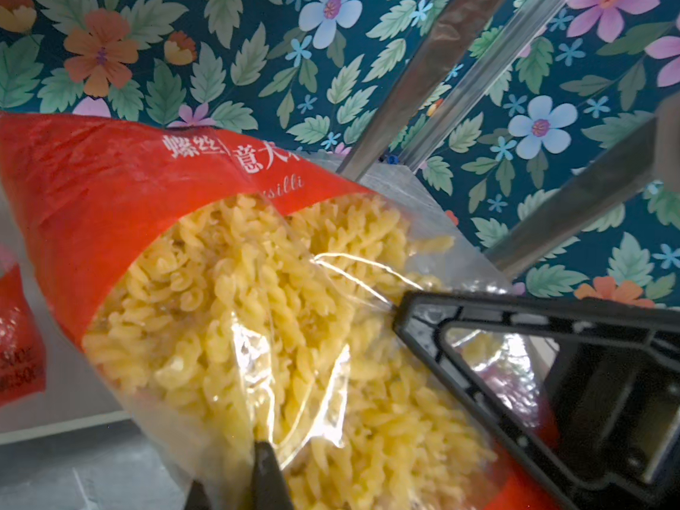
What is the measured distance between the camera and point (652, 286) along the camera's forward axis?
652 mm

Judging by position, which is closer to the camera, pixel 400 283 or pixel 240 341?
pixel 240 341

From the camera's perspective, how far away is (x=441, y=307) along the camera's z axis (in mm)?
140

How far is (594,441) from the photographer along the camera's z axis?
0.14 m

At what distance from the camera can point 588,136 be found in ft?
2.21

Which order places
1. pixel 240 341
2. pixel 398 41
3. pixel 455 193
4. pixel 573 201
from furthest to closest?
pixel 455 193
pixel 398 41
pixel 573 201
pixel 240 341

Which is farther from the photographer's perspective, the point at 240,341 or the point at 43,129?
the point at 43,129

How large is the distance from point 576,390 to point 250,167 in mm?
131

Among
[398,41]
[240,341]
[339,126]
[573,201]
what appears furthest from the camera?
[339,126]

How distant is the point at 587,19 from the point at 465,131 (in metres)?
0.21

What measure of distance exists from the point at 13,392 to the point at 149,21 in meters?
0.35

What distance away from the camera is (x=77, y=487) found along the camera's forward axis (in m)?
0.21

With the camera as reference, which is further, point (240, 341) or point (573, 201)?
point (573, 201)

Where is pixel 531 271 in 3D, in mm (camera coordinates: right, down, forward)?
(295, 23, 741)

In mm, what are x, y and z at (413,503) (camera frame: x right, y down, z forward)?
(18, 62, 117)

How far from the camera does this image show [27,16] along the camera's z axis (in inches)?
11.08

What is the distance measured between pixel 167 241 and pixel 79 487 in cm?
19.6

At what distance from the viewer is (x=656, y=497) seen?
0.12m

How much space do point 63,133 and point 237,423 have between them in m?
0.12

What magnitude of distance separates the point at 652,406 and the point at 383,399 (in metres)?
0.07

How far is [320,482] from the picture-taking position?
0.345 ft

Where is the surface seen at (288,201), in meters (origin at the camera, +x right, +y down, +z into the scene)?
(-0.021, -0.019, 0.153)

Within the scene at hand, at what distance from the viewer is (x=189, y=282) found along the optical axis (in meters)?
0.10
